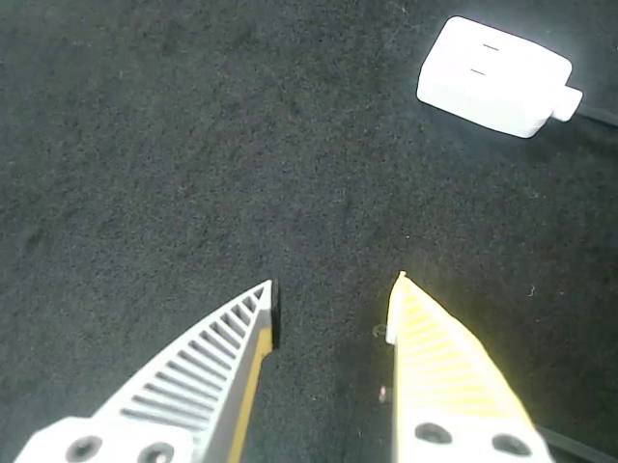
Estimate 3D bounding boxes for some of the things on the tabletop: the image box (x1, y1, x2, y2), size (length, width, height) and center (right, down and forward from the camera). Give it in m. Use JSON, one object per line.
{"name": "white power adapter", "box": [417, 17, 582, 138], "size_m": [0.055, 0.031, 0.021], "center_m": [0.073, -0.056, 0.171]}

